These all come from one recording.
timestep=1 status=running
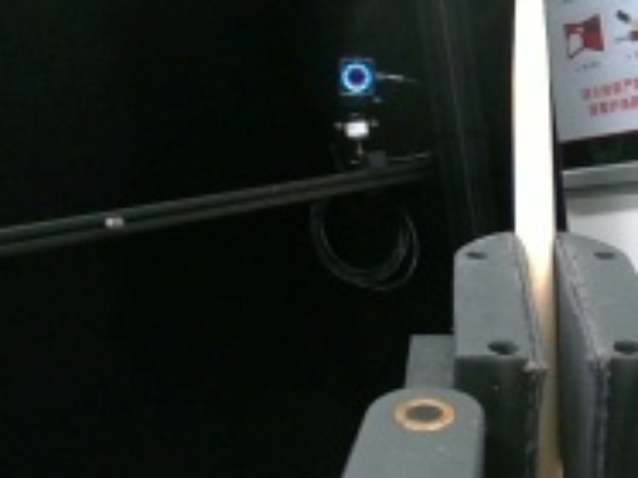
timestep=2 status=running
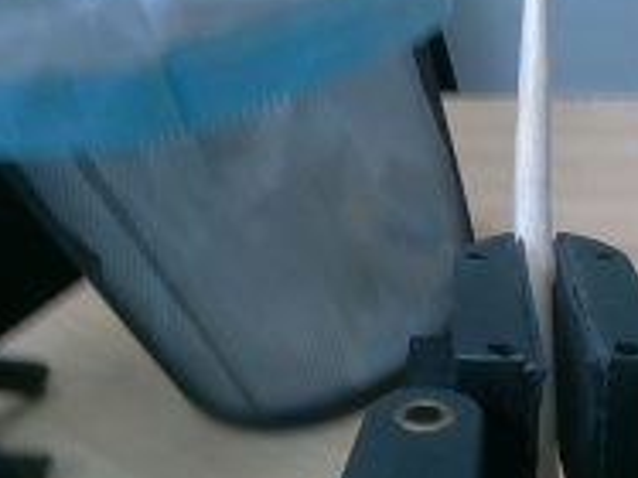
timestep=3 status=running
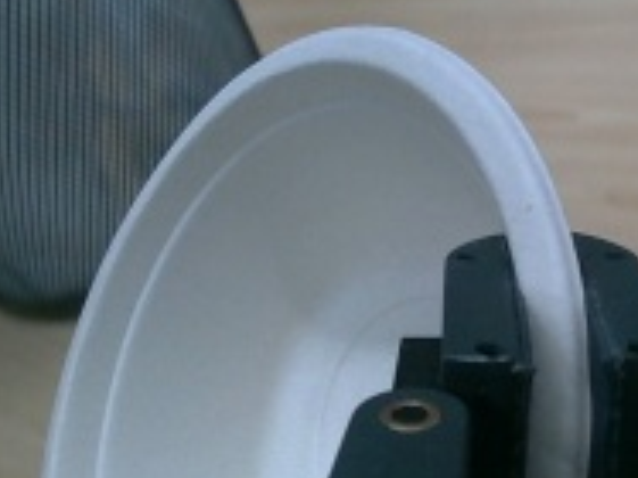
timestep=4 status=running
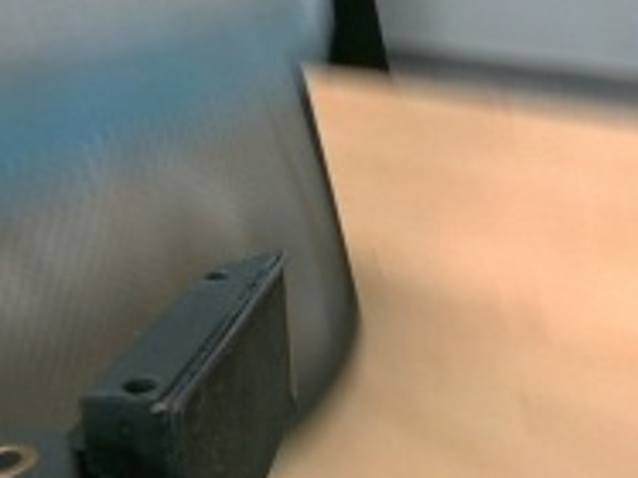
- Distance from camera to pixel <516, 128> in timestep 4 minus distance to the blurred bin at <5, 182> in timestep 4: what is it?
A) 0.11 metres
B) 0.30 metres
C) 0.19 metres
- B
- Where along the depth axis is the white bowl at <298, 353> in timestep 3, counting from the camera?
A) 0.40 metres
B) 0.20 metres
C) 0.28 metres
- B
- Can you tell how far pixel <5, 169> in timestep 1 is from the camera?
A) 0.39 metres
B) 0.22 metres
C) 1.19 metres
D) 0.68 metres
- C
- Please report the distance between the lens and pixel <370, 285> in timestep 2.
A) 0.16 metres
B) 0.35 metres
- B
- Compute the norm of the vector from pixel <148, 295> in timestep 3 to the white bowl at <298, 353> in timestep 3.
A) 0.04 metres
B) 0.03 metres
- A
